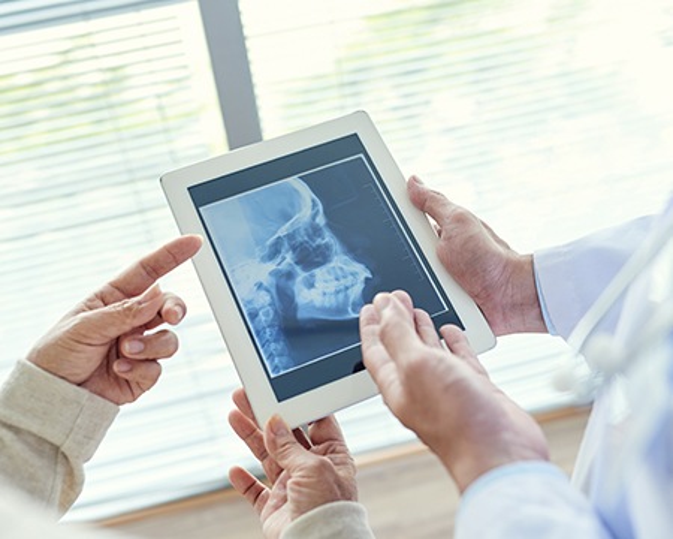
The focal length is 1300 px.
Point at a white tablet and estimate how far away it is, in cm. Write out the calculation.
Pixel: (311, 259)
Endpoints: (275, 139), (353, 403)
Apparent span = √((353 - 275)² + (403 - 139)²) = 275 px
True span ≈ 23.5 cm
Distance = focal length × true span / apparent span = 1300 × 23.5 / 275 = 111.1 cm
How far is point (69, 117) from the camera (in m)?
1.465
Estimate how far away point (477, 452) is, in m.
0.872
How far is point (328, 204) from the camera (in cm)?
113.0
